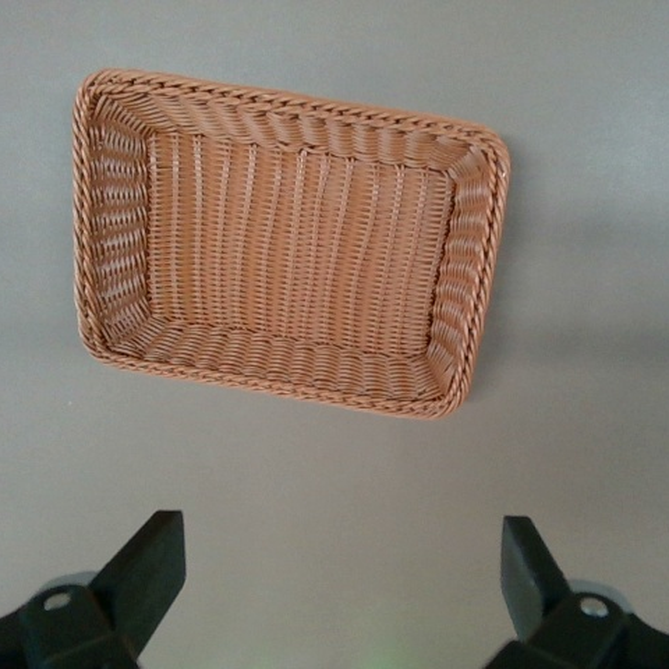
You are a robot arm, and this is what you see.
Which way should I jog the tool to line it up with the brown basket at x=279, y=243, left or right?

Left

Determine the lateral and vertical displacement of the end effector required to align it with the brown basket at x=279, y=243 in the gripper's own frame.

Left: 8.0 centimeters, then up: 12.2 centimeters

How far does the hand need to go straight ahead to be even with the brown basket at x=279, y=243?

34.2 centimeters

